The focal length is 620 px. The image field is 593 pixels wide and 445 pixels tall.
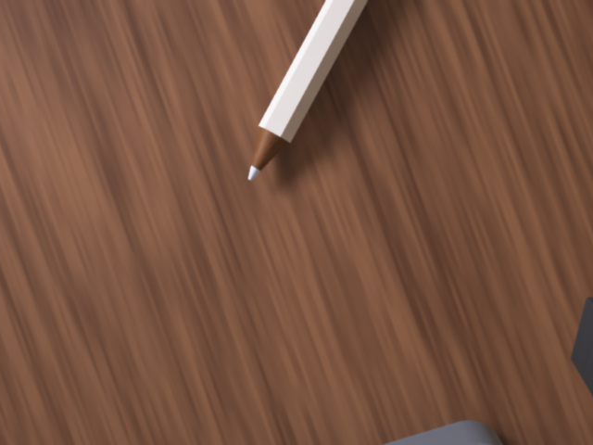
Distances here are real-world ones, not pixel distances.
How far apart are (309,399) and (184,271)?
0.184 feet

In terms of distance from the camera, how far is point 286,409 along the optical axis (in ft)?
0.635

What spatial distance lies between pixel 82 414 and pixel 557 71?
0.599ft

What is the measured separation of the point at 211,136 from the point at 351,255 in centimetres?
5.7

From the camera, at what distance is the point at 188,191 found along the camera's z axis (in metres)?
0.196

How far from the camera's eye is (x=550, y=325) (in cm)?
18.5

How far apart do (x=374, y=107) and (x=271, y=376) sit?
0.090 m

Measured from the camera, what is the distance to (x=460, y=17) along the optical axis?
0.186 metres

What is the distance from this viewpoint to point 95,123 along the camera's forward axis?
0.199m

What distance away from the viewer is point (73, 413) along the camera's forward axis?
0.201 m

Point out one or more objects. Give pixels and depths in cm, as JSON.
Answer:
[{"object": "pencil", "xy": [304, 79], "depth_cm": 18.1}]

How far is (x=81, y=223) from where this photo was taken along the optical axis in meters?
0.200

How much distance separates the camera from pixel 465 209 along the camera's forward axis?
18.7 cm

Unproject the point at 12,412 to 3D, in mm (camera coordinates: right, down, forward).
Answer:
(-92, 62, 203)

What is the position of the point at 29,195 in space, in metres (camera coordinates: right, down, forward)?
(-0.086, -0.009, 0.202)
